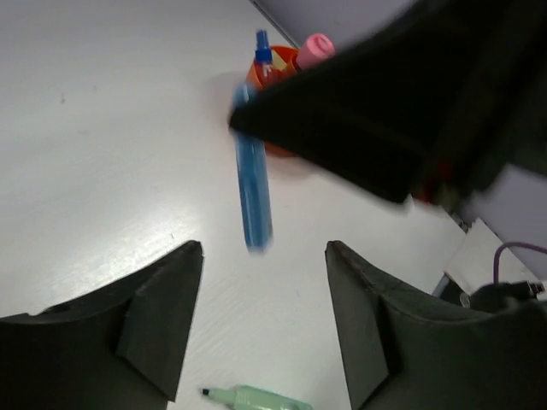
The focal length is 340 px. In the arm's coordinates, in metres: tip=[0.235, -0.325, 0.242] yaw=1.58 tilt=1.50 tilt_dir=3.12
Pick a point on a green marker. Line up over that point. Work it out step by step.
Green marker: pixel (242, 397)
Going straight down, the gripper lands at: (175, 350)
Error right in the image ≈ 0.070 m
Error up in the image ≈ -0.038 m
Image right, in the arm's axes = (cos(yaw), sin(yaw)) = (cos(1.58), sin(1.58)) = (-0.009, 1.000)
Image up, in the arm's axes = (-sin(yaw), cos(yaw)) = (-1.000, -0.009)
Move = error right × image right + error up × image up = 0.070 × (-0.009, 1.000) + (-0.038) × (-1.000, -0.009) = (0.037, 0.070) m
Goal = tip + move = (0.235, -0.325) + (0.037, 0.070) = (0.272, -0.255) m
Distance to move = √(0.037² + 0.070²) = 0.079 m
Already lined up (within 0.02 m)? 0.079 ≥ 0.02, so no
